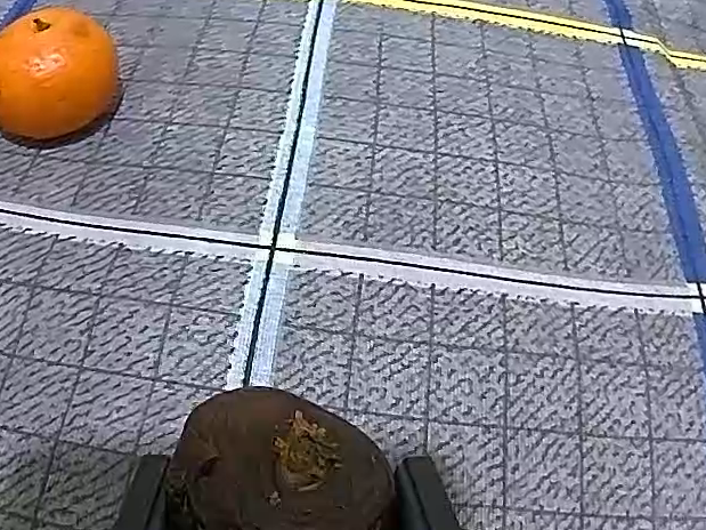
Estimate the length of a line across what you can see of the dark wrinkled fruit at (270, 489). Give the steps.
True size ≈ 3.6 cm
Opposite edges: (168, 478), (395, 504)
Apparent size = √((395 − 168)² + (504 − 478)²) = 228 px
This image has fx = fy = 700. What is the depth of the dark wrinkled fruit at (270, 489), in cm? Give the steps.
Distance = focal length × true size / apparent size = 700 × 3.6 / 228 = 11.1 cm
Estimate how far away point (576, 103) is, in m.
0.19
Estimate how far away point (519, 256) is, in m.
0.16
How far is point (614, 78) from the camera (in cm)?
19.8
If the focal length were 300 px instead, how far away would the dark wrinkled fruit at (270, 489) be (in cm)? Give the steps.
Distance = focal length × true size / apparent size = 300 × 3.6 / 228 = 4.7 cm
